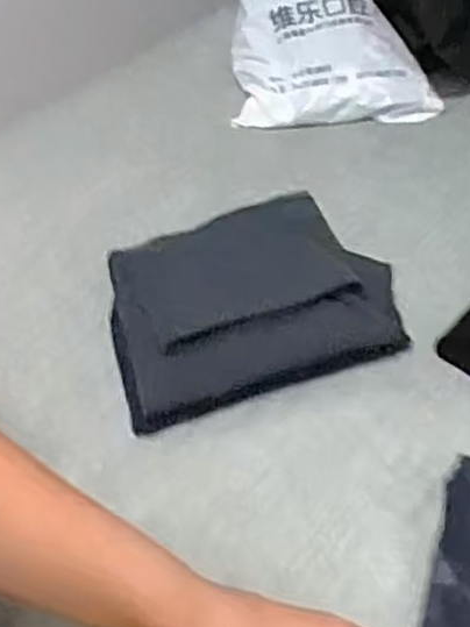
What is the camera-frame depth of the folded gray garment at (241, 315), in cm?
64.1
